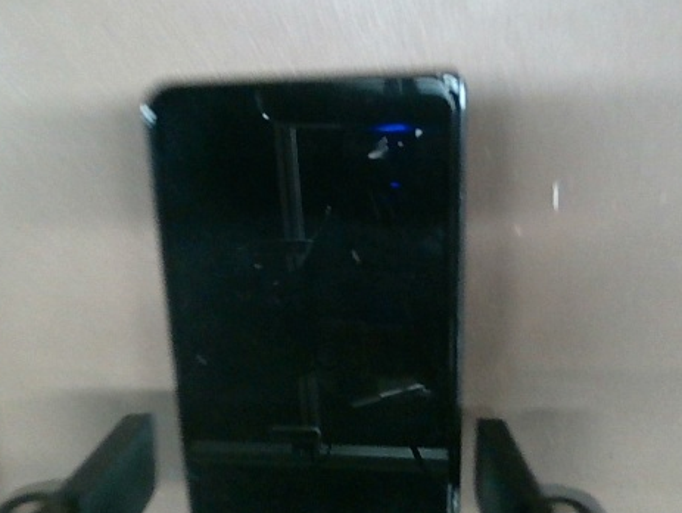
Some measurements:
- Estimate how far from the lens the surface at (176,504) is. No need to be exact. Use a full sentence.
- From where the picture was taken, the surface at (176,504) is about 171 mm away.
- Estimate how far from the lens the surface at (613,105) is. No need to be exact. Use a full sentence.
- From where the picture was taken, the surface at (613,105) is about 127 mm away.
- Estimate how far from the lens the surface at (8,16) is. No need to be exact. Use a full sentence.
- From where the picture was taken, the surface at (8,16) is about 135 mm away.
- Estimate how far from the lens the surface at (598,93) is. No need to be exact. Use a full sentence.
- From where the picture was taken, the surface at (598,93) is about 127 mm away.
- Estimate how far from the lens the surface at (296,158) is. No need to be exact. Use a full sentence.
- From where the picture was taken, the surface at (296,158) is about 123 mm away.
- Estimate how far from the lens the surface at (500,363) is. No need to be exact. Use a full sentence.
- From where the picture was taken, the surface at (500,363) is about 148 mm away.
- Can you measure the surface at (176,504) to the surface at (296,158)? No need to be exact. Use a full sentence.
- The direct distance between the surface at (176,504) and the surface at (296,158) works out to 112 mm.
